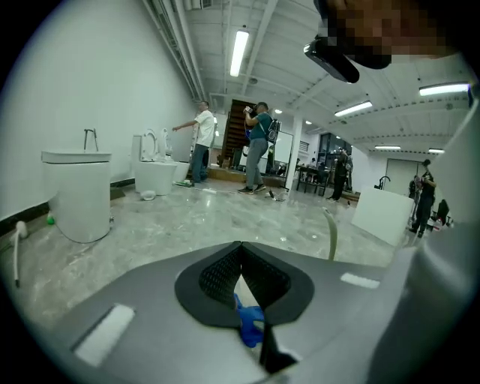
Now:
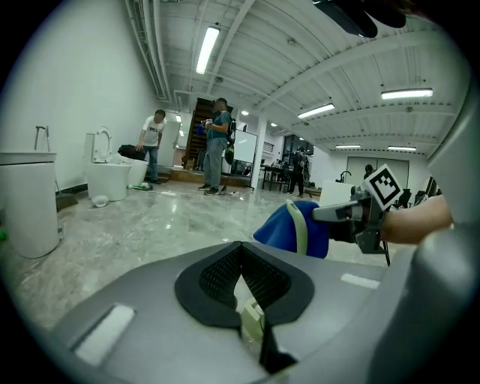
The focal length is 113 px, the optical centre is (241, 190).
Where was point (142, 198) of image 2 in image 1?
[186, 194]
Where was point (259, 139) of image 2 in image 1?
[294, 139]
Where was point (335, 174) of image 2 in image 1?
[374, 178]
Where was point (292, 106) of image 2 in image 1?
[328, 103]
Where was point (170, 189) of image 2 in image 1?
[210, 186]
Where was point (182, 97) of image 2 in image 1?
[217, 99]
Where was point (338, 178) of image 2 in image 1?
[377, 183]
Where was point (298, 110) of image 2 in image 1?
[335, 108]
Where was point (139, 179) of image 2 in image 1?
[182, 176]
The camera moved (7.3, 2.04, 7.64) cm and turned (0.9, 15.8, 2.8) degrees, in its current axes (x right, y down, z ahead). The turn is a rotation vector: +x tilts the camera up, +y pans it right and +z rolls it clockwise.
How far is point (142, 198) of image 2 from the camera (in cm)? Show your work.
Same point in image 1: (186, 194)
Lens distortion: too large to triangulate
Estimated depth ~ 103.4 cm
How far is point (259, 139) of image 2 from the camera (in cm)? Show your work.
Same point in image 1: (294, 139)
Lens distortion: too large to triangulate
Estimated depth ~ 292.7 cm
